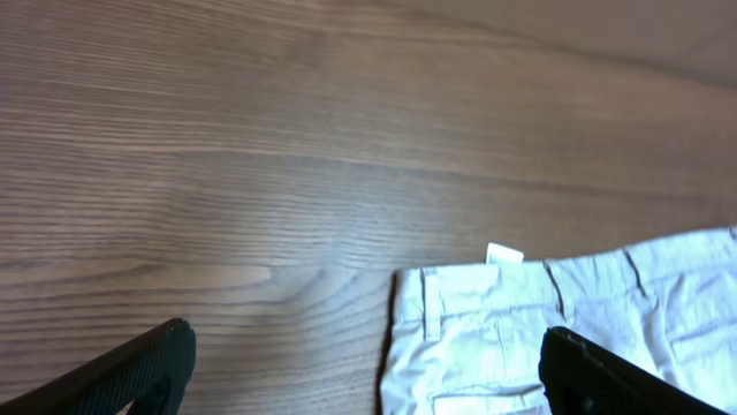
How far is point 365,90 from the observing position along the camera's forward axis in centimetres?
33.3

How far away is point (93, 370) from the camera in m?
0.07

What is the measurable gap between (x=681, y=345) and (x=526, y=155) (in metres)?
0.25

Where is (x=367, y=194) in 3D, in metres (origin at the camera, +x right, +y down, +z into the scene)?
(-0.002, -0.012, 0.314)

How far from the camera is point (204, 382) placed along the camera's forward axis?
251mm

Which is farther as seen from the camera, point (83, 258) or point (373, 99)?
point (373, 99)

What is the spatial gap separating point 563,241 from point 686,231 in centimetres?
17.5

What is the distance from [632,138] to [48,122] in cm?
54.4

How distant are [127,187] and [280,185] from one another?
0.349ft

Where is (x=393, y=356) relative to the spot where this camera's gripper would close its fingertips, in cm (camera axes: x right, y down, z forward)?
(1.9, 8.2, 19.6)

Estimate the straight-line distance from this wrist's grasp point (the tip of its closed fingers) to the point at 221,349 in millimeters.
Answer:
203

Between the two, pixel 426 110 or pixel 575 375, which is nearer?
pixel 575 375

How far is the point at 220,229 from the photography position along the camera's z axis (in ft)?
0.90

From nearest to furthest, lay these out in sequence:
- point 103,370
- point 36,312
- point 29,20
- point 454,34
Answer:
1. point 103,370
2. point 36,312
3. point 29,20
4. point 454,34

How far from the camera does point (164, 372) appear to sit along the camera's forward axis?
82 mm

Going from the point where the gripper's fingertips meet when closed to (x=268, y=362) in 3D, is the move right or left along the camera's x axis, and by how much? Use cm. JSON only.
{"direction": "left", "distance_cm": 7.1}

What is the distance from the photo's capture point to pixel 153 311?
251mm

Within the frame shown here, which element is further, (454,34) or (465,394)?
(454,34)

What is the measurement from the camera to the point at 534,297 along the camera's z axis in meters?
0.34

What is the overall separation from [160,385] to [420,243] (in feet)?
0.83

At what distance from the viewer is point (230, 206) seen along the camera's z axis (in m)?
0.28

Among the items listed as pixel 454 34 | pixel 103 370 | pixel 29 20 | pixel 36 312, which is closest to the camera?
pixel 103 370

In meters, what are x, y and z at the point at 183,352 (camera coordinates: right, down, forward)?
(-0.046, 0.035, 0.091)

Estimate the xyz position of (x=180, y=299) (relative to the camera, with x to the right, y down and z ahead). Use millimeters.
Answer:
(-131, 63, 258)

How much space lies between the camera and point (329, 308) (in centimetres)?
28.5

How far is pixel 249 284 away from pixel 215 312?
1.16 inches

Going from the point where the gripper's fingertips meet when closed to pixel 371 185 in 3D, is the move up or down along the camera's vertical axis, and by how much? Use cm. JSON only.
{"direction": "up", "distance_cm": 5.4}
